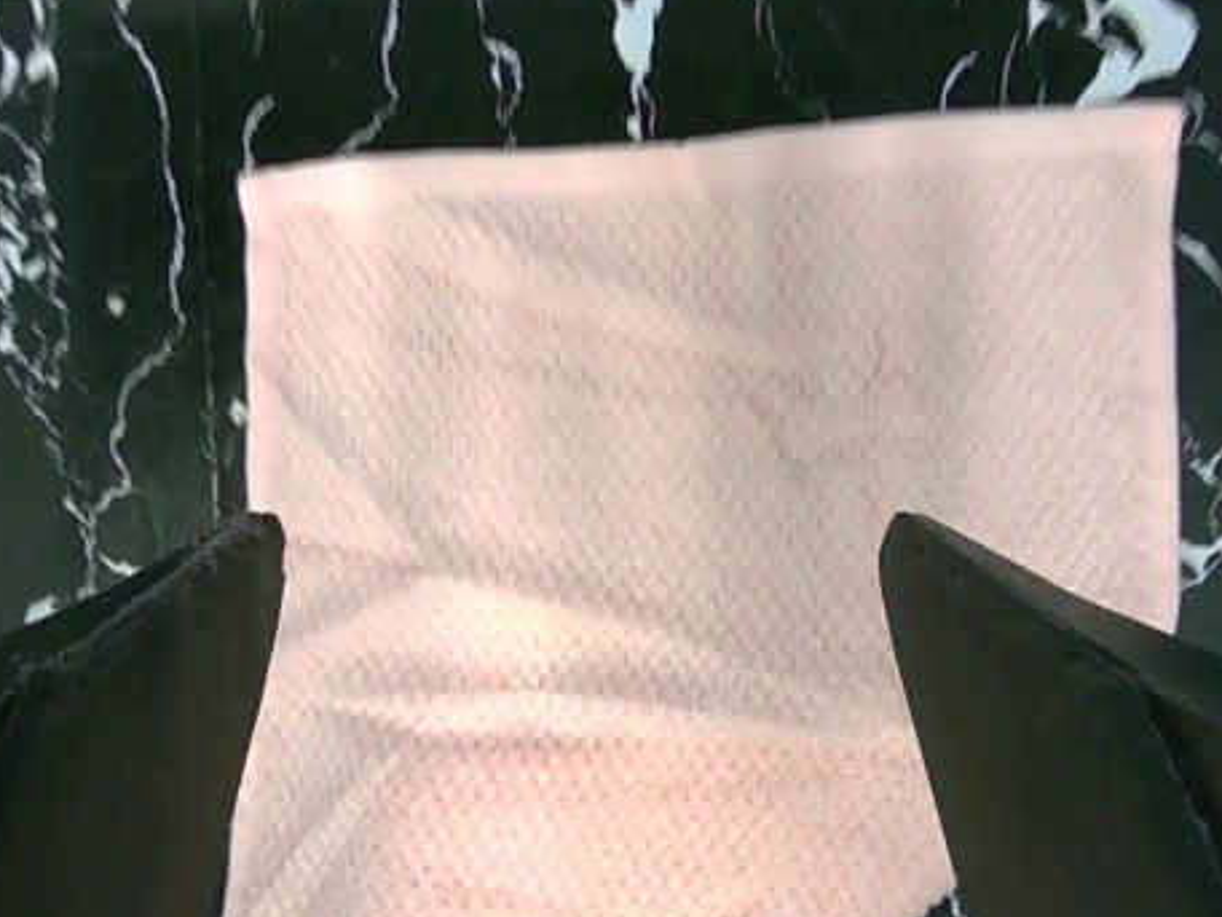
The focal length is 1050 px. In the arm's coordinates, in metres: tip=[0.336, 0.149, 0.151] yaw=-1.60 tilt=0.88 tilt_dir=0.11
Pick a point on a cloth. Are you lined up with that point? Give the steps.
Cloth: at (596, 408)
Going straight down, the gripper lands at: (667, 478)
Gap right in the picture: about -0.019 m
Gap up in the picture: about 0.018 m
Picture right, in the arm's axes = (cos(yaw), sin(yaw)) = (cos(-1.60), sin(-1.60)) = (-0.029, -1.000)
Picture up, in the arm's axes = (-sin(yaw), cos(yaw)) = (1.000, -0.029)
Move = gap right * picture right + gap up * picture up = -0.019 * (-0.029, -1.000) + 0.018 * (1.000, -0.029) = (0.019, 0.018) m
Goal = tip + move = (0.336, 0.149) + (0.019, 0.018) = (0.355, 0.167) m
Distance to move = sqrt(0.019^2 + 0.018^2) = 0.026 m
Lined up (within 0.02 m)? 0.026 >= 0.02, so no
